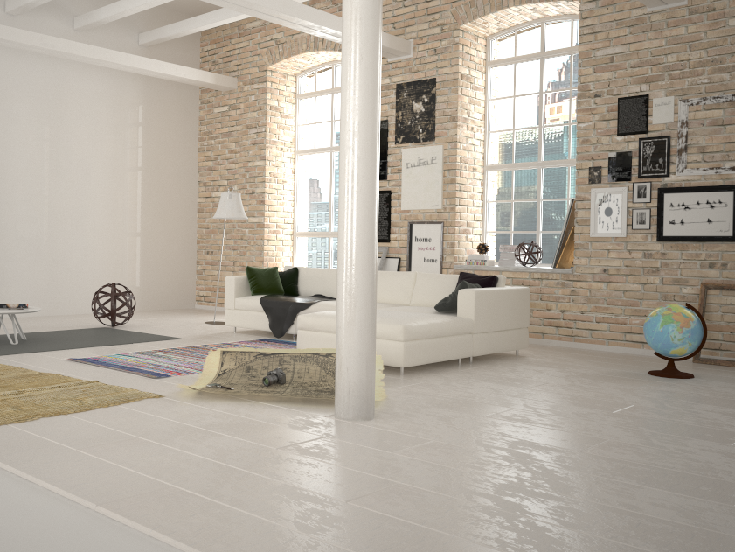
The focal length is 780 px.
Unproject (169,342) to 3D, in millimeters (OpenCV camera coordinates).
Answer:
(-2058, 701, 7975)

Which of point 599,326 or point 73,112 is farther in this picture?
point 73,112

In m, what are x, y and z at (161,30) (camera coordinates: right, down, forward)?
(-3.03, -3.64, 11.13)

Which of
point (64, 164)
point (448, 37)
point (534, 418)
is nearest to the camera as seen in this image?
point (534, 418)

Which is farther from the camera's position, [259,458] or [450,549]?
[259,458]

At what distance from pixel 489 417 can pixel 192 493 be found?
7.67 ft

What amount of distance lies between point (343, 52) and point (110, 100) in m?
7.52

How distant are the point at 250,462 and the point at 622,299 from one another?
5885 mm

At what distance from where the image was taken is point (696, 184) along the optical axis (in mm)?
8163

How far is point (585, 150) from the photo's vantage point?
8.78 m

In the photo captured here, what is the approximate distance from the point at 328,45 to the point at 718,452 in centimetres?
800

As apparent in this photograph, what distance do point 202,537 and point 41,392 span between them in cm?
283

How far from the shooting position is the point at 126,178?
11.4m

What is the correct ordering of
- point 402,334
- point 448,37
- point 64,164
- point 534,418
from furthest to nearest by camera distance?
1. point 64,164
2. point 448,37
3. point 402,334
4. point 534,418

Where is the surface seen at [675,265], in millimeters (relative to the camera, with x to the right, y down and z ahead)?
(2978, -111, 8285)

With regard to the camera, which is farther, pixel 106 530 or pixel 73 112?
pixel 73 112

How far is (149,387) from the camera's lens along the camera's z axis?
5.41m

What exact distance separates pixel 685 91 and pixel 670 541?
623 centimetres

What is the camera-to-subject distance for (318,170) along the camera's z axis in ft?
39.0

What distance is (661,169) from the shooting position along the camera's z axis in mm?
8328

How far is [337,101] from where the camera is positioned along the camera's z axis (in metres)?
11.7

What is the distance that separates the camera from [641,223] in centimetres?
845

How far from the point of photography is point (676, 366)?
7705 mm
